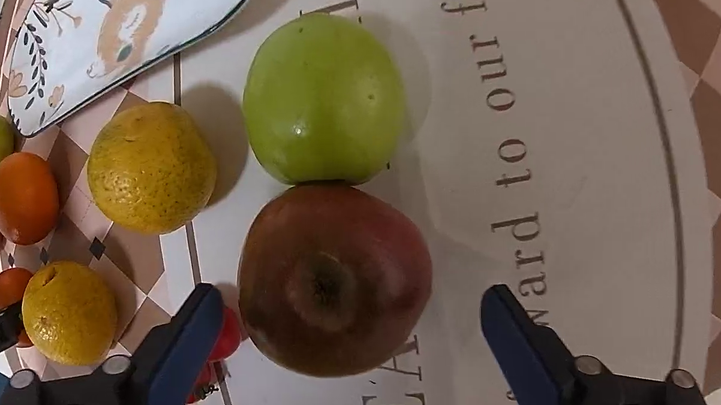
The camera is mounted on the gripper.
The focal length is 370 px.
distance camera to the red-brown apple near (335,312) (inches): 3.6
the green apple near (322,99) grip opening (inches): 2.1
